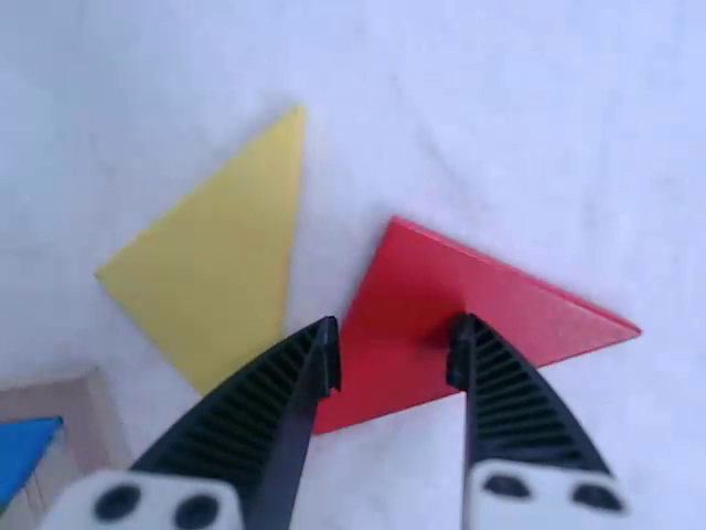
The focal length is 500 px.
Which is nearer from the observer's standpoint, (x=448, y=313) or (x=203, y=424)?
(x=203, y=424)

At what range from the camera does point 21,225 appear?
0.448 ft

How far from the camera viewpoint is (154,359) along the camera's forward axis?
0.470 feet

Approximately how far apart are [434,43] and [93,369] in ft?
0.419

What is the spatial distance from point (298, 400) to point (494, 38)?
0.093 m

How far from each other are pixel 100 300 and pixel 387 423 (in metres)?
0.088

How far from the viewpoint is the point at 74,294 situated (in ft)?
0.459

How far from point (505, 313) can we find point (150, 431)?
10.8 cm

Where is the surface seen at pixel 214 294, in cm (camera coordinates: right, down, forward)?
(-3.6, 1.0, 13.7)

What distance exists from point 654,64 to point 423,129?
5.5 cm

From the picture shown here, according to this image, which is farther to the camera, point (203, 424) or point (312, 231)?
point (312, 231)

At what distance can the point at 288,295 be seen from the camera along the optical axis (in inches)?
5.36

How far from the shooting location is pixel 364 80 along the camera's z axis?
122 mm

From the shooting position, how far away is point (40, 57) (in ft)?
0.413

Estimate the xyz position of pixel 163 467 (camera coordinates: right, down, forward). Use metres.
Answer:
(-0.031, 0.036, 0.085)

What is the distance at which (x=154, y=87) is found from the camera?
0.125 meters

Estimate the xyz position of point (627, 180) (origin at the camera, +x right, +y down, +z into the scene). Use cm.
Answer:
(6.8, -1.9, 12.3)

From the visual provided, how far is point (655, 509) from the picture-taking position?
14.5 cm

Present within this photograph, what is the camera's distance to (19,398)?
0.469 feet
